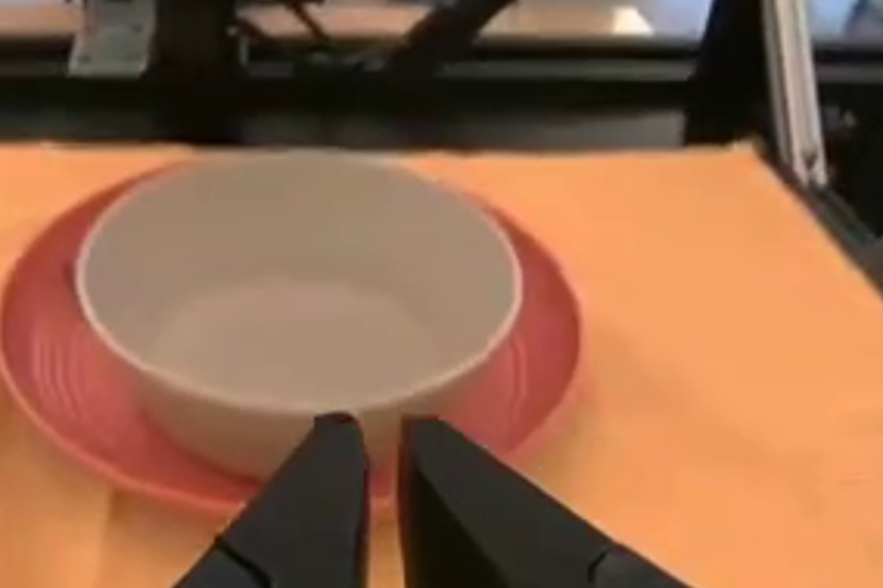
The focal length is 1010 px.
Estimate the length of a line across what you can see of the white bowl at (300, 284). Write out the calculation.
True size ≈ 17.3 cm
Edges: (101, 338), (518, 271)
Apparent size = sqrt((518 - 101)^2 + (338 - 271)^2) = 422 px
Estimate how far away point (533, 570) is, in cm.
7.0
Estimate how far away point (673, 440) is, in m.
0.414
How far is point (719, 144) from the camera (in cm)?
65.0
